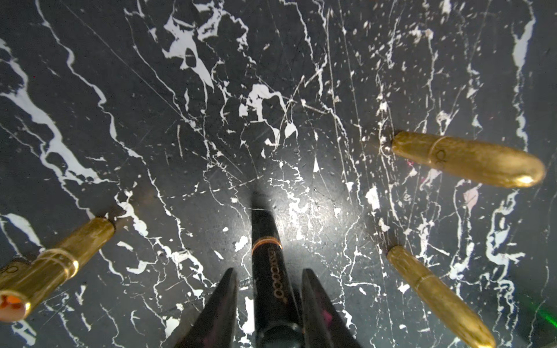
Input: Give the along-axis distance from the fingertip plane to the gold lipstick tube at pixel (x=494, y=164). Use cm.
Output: 1.6 cm.
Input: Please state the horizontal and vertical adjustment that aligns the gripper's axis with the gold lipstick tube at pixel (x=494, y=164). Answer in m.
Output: Right 0.099 m, up 0.051 m.
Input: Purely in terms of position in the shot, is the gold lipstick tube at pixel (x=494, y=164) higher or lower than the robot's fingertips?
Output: Higher.
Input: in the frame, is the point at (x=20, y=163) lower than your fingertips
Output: No.
